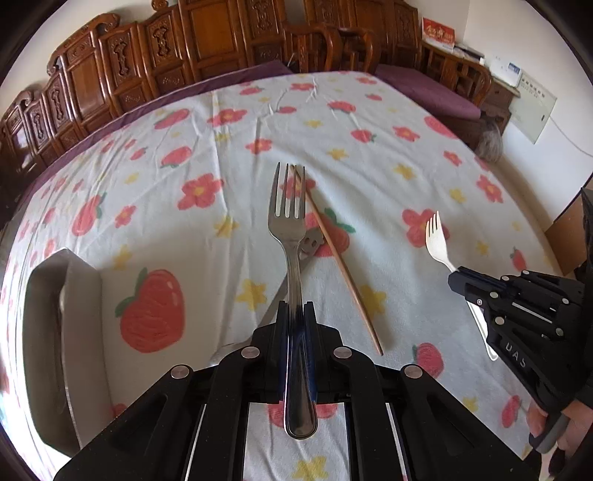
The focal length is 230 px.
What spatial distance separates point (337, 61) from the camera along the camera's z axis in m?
0.46

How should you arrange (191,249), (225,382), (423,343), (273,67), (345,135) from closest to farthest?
(225,382), (423,343), (191,249), (345,135), (273,67)

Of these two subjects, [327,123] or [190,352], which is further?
[327,123]

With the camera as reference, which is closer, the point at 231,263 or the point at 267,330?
the point at 267,330

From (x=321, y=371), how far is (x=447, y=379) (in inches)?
5.39

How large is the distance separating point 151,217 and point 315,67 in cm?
71.3

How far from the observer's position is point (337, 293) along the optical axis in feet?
0.56

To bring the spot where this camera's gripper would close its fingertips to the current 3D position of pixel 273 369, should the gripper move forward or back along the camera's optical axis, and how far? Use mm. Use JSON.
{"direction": "back", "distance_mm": 57}

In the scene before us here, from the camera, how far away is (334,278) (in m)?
0.18

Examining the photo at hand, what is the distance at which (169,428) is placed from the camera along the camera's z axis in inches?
1.57

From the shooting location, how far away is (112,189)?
25.0 cm

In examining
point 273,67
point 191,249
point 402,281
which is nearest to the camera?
point 402,281

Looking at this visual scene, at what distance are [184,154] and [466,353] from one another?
39.2 cm

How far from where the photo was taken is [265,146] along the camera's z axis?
10.39 inches

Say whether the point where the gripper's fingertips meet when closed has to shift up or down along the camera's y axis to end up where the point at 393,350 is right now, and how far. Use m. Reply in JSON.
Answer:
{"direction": "down", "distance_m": 0.038}

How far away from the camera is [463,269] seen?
151mm

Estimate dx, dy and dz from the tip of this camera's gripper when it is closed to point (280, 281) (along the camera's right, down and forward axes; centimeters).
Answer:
(-1.2, -1.1, 4.6)

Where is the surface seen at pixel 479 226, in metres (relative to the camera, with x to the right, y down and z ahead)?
(0.211, -0.029, 0.198)

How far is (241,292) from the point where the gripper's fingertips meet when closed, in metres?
0.06

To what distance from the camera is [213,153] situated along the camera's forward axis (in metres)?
0.26

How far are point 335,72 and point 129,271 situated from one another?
1.946 feet

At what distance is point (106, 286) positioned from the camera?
0.18m

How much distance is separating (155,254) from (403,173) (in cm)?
28.4

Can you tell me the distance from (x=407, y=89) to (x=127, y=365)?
0.96 m

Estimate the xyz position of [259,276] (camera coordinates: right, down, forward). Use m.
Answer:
(-0.029, 0.020, 0.179)

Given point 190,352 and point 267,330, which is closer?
point 267,330

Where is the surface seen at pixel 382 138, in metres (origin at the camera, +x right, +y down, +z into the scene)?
(0.120, -0.157, 0.272)
